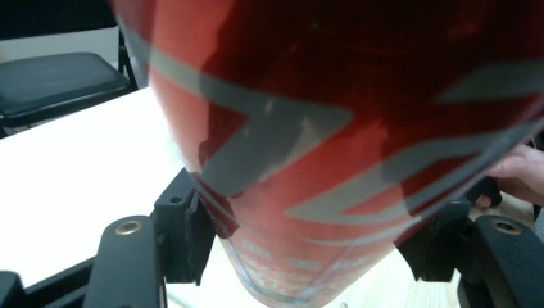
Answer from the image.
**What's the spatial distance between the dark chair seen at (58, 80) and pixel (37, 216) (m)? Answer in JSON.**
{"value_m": 0.906}

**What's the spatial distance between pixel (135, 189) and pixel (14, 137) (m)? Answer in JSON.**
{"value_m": 0.198}

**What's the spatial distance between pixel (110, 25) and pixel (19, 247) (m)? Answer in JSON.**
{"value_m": 0.893}

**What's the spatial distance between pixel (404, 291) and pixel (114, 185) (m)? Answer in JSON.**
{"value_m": 0.323}

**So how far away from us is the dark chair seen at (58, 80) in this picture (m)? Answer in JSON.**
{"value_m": 0.958}

